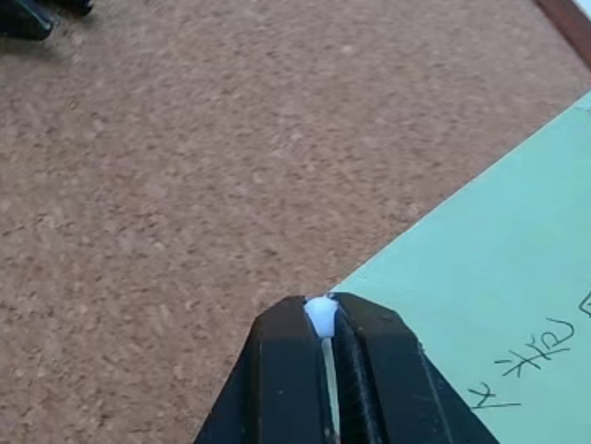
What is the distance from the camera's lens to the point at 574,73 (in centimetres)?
24.5

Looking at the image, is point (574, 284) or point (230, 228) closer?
point (574, 284)

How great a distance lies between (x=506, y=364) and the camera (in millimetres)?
117

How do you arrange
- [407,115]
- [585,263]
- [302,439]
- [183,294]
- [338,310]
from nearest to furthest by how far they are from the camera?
[302,439], [338,310], [585,263], [183,294], [407,115]

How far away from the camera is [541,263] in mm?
117

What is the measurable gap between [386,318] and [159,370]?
7.0 cm

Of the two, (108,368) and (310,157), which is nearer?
(108,368)

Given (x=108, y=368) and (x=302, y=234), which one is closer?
(x=108, y=368)

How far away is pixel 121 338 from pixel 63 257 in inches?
0.95

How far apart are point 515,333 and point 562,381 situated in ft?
0.041

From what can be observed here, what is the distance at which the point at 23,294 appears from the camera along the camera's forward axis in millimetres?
138

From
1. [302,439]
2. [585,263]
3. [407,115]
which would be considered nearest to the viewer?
[302,439]

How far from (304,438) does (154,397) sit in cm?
8.1

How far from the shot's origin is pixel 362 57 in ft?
0.702

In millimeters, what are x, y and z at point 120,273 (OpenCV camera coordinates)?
(-42, 12, 149)

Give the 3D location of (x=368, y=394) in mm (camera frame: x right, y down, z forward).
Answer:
(8, 20, 73)

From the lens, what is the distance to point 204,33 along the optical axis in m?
0.198

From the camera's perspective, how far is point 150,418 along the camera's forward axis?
0.437 ft

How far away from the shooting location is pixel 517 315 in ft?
0.385

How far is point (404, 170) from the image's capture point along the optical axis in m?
0.193

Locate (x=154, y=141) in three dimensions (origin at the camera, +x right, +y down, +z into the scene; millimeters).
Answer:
(-38, -21, 171)

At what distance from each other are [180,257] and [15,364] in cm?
4.5

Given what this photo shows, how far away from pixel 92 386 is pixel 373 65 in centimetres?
13.7
